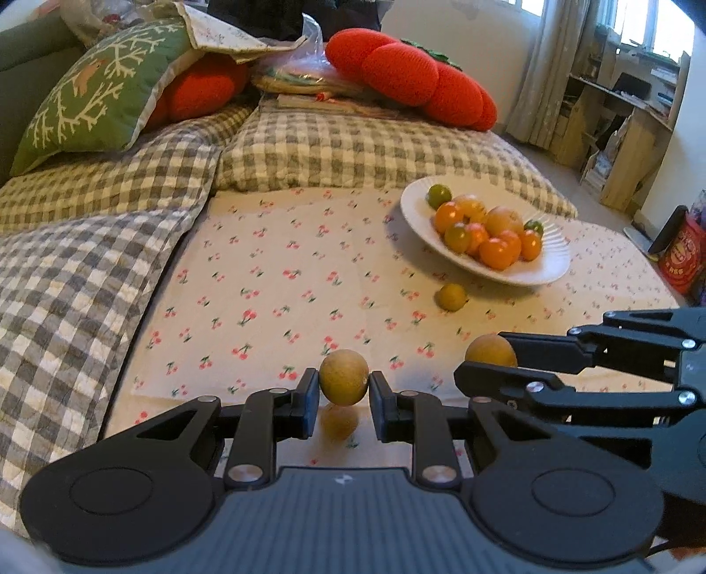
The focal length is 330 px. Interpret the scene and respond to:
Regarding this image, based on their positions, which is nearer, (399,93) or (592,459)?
(592,459)

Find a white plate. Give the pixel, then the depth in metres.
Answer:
(547,270), 0.309 metres

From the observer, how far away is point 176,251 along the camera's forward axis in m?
0.328

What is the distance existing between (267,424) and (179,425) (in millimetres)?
27

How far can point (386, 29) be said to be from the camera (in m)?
1.636

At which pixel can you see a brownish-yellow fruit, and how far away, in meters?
(343, 382), 0.145 meters

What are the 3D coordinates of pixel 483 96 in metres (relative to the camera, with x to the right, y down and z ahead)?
(0.274, -0.401, 0.508)

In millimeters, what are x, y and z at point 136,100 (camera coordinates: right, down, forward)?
(-285, -279, 322)

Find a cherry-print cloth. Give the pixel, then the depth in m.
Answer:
[274, 274], 0.319 m

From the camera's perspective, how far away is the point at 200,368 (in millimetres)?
241

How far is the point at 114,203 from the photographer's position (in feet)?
1.098

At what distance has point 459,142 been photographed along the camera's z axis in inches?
18.21

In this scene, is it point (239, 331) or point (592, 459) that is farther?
point (239, 331)

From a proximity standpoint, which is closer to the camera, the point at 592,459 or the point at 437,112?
the point at 592,459

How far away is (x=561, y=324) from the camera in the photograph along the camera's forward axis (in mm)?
303

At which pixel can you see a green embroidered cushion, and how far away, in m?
(97, 102), 0.298 m

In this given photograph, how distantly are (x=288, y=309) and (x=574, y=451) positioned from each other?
10.11 inches

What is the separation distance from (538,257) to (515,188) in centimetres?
18.1

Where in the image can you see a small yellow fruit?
[451,297]

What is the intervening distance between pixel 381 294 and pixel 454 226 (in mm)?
105

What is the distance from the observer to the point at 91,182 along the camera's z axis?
0.337 m

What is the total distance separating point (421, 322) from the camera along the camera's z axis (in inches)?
11.47
